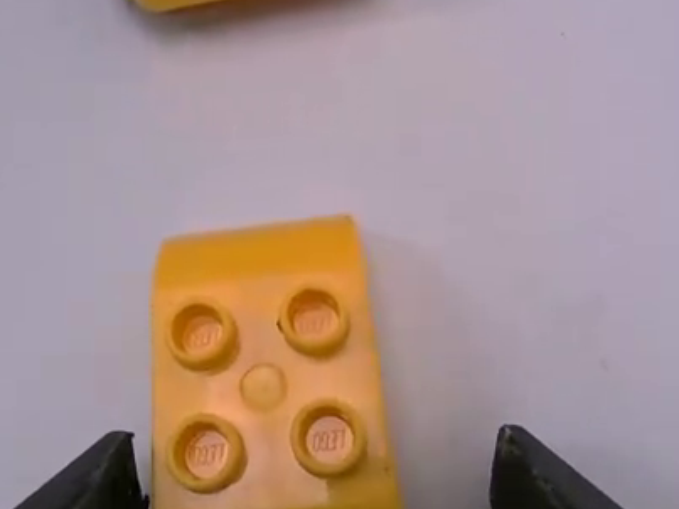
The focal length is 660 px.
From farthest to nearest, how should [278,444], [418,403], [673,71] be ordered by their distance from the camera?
1. [673,71]
2. [418,403]
3. [278,444]

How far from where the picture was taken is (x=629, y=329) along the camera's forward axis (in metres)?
0.11

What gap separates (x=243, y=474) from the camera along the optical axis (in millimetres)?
86

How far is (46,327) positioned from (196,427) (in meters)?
0.05

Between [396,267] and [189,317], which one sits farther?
[396,267]

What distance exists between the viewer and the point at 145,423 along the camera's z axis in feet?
0.36

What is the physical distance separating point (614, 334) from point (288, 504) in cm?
6.2

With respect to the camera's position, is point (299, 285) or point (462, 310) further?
point (462, 310)

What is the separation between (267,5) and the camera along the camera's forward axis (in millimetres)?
144

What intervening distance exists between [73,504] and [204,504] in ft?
0.06

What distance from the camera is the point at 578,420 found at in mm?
108

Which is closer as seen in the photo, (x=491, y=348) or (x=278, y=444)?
(x=278, y=444)

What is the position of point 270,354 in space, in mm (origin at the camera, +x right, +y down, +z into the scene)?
(-10, 14, 92)

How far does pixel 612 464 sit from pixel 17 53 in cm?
14.3

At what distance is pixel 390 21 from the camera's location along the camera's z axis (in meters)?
0.14

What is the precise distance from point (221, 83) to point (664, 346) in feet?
0.32

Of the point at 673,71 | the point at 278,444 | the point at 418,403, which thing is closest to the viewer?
the point at 278,444

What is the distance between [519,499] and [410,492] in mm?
25

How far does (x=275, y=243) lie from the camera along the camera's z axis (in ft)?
0.33

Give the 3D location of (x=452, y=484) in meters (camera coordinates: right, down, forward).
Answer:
(0.017, 0.036, 0.105)

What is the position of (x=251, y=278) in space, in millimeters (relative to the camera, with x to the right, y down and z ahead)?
(-13, 3, 96)

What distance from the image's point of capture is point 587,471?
10.5 centimetres

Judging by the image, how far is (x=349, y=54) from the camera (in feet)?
0.45
